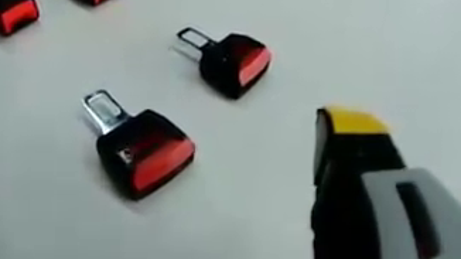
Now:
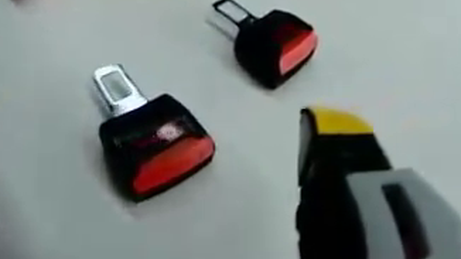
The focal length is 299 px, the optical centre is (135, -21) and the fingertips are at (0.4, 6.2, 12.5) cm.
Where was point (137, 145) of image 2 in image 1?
[131, 151]
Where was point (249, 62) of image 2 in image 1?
[213, 79]
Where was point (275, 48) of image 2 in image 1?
[234, 65]
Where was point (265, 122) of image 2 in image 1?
[233, 127]
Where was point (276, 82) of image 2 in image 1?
[239, 93]
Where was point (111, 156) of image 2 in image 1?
[108, 164]
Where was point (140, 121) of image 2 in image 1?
[130, 132]
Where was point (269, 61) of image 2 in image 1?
[230, 76]
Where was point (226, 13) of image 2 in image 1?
[189, 40]
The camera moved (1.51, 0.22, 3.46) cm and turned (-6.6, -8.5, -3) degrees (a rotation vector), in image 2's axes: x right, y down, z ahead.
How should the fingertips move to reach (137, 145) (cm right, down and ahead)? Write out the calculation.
Same point in image 1: (131, 151)
Lens distortion: too large to triangulate
Depth: about 12.9 cm
Right of the camera: about 0.1 cm
Down from the camera: about 8.1 cm
From the fingertips = (right, down, depth) - fingertips = (0.1, 8.1, 12.9) - (0.4, 6.2, 12.5) = (-0.3, 1.9, 0.4) cm
Would the fingertips close on that exact spot? no
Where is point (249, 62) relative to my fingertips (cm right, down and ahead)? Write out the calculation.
Same point in image 1: (213, 79)
Lens distortion: too large to triangulate
Depth: about 18.6 cm
Right of the camera: about 7.7 cm
Down from the camera: about 5.6 cm
From the fingertips = (right, down, depth) - fingertips = (7.7, 5.6, 18.6) - (0.4, 6.2, 12.5) = (7.3, -0.6, 6.1) cm
Would the fingertips close on that exact spot? no
